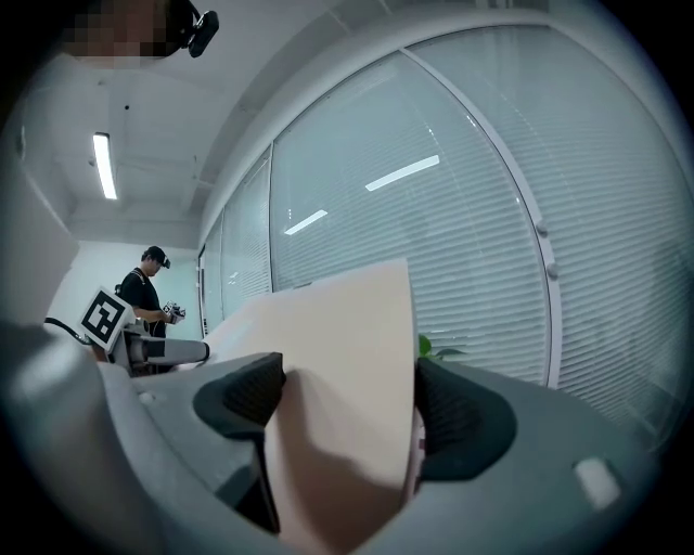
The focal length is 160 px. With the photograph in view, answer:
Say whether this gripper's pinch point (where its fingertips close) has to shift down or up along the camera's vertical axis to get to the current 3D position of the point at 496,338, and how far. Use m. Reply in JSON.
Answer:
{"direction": "down", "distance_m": 0.108}

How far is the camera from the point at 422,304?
0.441 m

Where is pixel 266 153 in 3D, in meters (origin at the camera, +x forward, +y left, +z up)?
(1.112, 0.692, 1.043)

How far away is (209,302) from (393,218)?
2.551 meters

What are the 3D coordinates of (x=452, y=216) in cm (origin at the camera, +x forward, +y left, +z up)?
(39.8, -29.3, 16.8)

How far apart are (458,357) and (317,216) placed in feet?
2.392

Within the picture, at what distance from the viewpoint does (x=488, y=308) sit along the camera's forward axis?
340 millimetres

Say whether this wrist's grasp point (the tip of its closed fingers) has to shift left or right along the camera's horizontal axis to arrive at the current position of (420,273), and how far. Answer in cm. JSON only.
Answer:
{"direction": "right", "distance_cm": 21.5}

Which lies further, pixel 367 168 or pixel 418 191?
pixel 367 168

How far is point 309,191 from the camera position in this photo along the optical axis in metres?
0.735

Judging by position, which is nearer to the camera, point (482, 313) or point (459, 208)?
point (482, 313)

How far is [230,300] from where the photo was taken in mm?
1308

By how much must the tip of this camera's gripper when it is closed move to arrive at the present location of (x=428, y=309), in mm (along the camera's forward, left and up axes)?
(324, -235, -41)

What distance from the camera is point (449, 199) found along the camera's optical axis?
1.315 ft

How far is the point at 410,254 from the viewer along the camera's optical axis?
0.467m

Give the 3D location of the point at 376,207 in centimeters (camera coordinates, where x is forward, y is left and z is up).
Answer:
(53.3, -9.9, 23.6)

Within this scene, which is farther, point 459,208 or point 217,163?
point 217,163

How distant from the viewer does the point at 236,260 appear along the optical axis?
123.3 cm

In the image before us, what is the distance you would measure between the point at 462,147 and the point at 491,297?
0.451m

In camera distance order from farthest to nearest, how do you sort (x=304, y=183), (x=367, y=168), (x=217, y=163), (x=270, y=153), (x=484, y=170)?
(x=217, y=163) → (x=270, y=153) → (x=304, y=183) → (x=367, y=168) → (x=484, y=170)

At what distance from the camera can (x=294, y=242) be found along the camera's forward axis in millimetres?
777

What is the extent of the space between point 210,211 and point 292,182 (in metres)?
2.472

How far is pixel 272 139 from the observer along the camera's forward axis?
1040 millimetres

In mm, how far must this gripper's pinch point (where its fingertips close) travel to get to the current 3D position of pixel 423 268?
412

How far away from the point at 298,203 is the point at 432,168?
623mm

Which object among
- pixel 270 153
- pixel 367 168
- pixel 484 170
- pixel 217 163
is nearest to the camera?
pixel 484 170

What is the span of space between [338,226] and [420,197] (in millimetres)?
313
